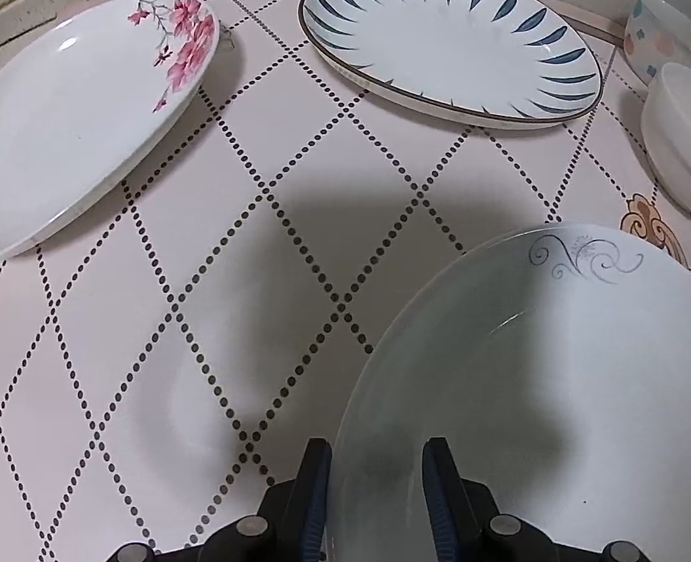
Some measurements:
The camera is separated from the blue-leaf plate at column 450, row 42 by 9 in.
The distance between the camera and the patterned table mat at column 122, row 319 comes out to 6 in.
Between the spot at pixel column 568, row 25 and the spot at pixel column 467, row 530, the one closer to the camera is the spot at pixel column 467, row 530.
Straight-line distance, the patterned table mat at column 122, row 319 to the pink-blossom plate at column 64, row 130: 6 in.
